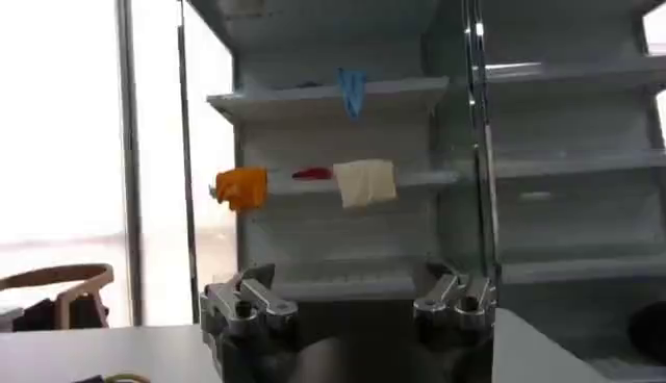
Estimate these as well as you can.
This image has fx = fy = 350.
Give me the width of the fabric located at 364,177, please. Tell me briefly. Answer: Roughly 19.4 cm.
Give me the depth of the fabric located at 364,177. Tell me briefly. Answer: It's 119.9 cm away.
